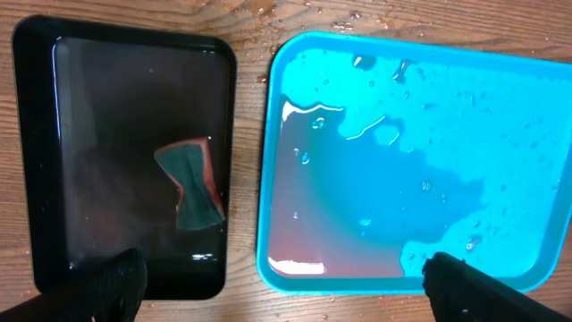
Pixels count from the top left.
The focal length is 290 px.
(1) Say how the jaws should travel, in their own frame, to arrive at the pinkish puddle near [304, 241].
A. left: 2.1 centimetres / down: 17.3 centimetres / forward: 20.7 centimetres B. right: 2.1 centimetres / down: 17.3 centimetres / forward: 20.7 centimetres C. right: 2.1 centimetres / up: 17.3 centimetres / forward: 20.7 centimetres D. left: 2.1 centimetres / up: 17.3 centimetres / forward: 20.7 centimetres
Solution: B. right: 2.1 centimetres / down: 17.3 centimetres / forward: 20.7 centimetres
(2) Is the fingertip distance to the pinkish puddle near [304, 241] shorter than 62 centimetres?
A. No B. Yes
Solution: B. Yes
